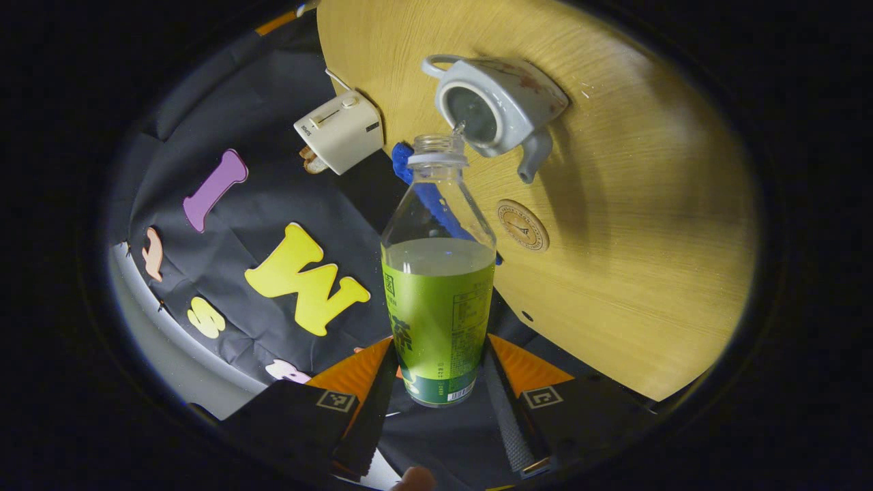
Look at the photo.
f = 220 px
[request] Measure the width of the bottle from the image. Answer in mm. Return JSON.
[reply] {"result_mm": 52}
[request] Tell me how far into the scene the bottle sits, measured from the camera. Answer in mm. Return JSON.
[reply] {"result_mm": 91}
